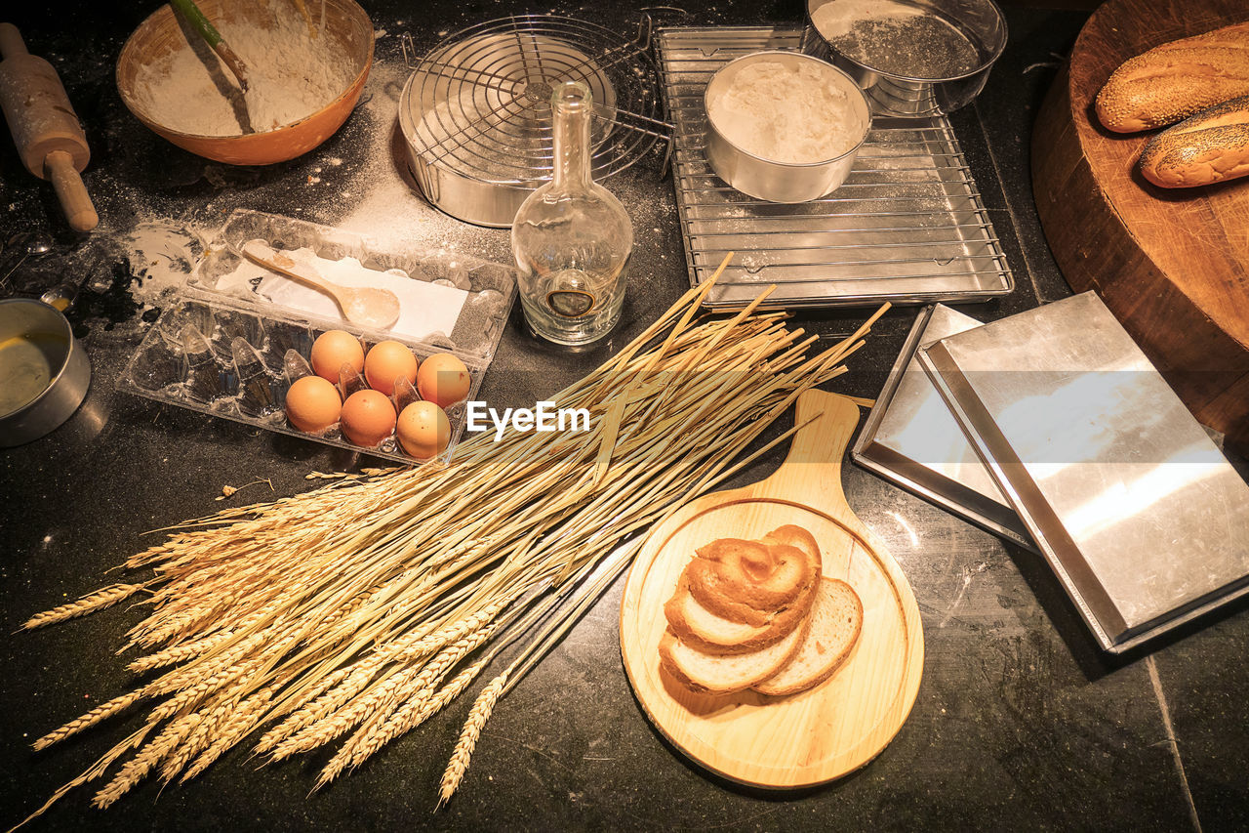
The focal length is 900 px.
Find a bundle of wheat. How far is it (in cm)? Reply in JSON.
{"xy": [432, 561], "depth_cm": 56.1}
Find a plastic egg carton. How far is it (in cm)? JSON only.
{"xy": [271, 335], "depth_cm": 67.5}
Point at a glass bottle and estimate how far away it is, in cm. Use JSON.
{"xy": [572, 236], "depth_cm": 67.6}
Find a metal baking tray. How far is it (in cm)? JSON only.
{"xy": [835, 231], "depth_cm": 73.7}
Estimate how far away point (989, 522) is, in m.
0.65
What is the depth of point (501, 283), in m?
0.70
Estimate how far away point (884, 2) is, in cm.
80.8
